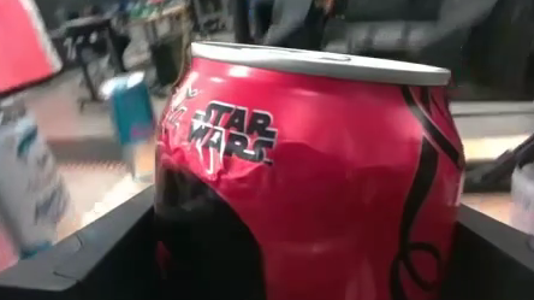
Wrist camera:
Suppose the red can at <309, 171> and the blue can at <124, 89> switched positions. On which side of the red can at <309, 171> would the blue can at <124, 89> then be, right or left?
Right.
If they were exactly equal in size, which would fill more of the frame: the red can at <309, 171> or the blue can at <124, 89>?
The red can.
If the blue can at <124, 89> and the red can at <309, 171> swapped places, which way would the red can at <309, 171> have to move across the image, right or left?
Left.
